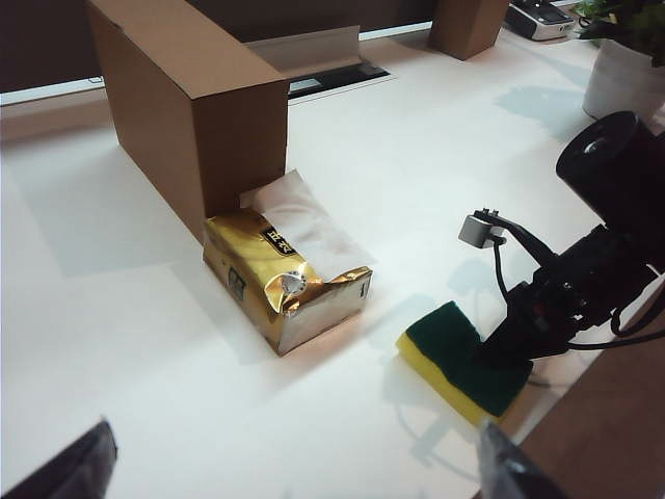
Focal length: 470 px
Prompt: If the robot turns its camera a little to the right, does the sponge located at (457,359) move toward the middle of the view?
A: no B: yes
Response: B: yes

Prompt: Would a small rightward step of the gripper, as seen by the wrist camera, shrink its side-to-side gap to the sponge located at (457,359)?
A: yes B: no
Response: A: yes

